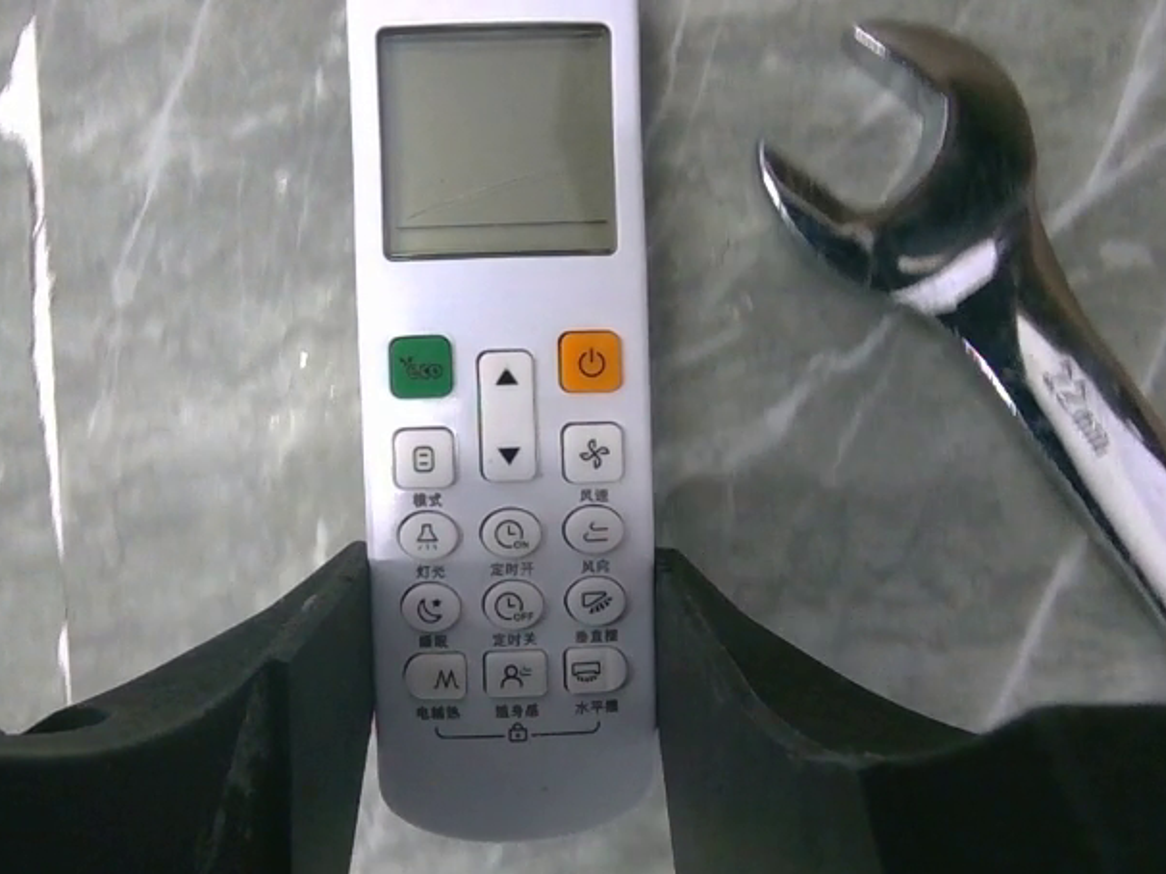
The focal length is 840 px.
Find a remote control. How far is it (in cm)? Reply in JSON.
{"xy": [505, 441], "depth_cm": 13.0}
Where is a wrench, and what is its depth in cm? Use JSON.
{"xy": [1043, 364], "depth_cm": 14.1}
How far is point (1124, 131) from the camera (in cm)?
14.3
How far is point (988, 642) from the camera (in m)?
0.15
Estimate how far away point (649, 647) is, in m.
0.13
